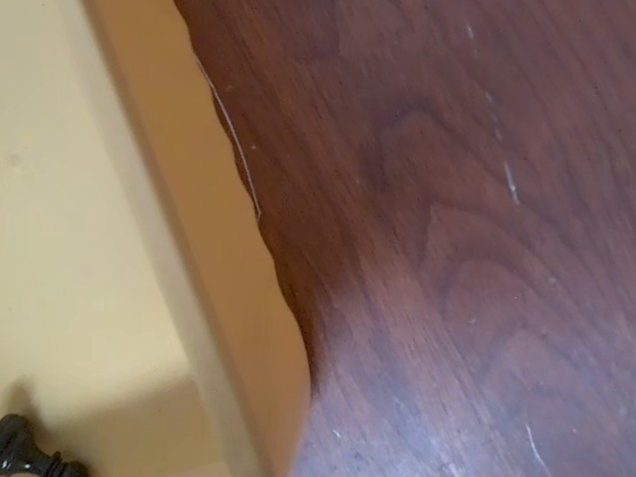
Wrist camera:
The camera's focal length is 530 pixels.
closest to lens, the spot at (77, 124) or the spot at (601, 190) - the spot at (601, 190)
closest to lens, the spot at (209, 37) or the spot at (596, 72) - the spot at (596, 72)
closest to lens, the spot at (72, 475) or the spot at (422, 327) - the spot at (422, 327)
